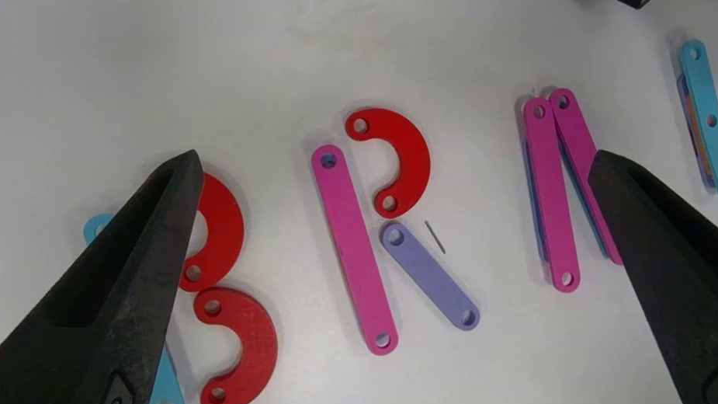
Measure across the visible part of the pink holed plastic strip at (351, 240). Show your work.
Real size ~ 13.2 cm
Opposite edges: (323, 146), (386, 354)
Apparent size = sqrt((386 - 323)**2 + (354 - 146)**2) = 217 px
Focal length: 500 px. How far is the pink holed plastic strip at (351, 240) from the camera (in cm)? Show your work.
Distance from the camera = focal length * real size / apparent size = 500 * 13.2 / 217 = 30.4 cm
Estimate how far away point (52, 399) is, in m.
0.065
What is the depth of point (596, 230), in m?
0.346
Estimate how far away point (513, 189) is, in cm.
33.5
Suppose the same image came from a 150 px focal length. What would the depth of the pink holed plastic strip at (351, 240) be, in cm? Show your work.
Distance from the camera = focal length * real size / apparent size = 150 * 13.2 / 217 = 9.1 cm
